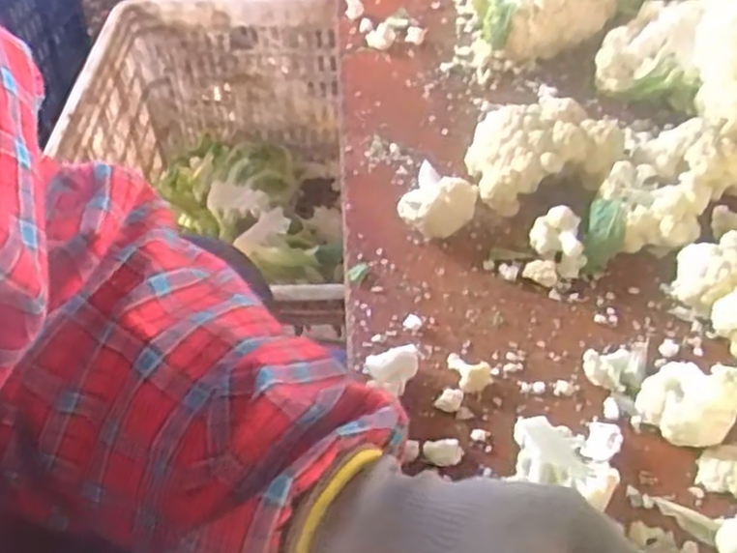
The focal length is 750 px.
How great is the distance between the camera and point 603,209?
0.510 metres

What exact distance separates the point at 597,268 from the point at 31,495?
367 millimetres

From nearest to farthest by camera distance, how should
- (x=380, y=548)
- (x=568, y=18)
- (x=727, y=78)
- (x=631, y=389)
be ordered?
(x=380, y=548) < (x=631, y=389) < (x=727, y=78) < (x=568, y=18)

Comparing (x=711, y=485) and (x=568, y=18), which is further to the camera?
(x=568, y=18)

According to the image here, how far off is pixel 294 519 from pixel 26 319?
0.105 meters

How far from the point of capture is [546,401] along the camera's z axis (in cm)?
43.7

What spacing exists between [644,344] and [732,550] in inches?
5.36

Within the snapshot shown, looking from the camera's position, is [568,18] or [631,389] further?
[568,18]

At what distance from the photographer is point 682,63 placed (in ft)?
1.933

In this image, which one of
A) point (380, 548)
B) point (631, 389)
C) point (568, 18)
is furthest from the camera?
point (568, 18)

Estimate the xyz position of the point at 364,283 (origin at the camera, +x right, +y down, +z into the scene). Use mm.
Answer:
(-3, 5, 504)

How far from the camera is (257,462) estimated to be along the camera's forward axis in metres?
0.239

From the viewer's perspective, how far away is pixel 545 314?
484mm

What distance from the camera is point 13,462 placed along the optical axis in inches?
11.16

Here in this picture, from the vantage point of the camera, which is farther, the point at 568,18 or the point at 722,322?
the point at 568,18

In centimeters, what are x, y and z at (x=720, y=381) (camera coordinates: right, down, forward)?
(18.1, 5.4, 38.6)

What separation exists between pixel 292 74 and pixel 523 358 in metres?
0.678

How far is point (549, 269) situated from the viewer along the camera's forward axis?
0.501m

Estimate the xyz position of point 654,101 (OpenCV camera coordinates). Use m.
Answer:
(0.237, -0.146, 0.623)

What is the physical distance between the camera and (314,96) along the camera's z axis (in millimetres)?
1049

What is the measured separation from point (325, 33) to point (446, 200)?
54.3 centimetres

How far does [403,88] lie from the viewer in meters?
0.672

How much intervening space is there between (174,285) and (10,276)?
0.265 feet
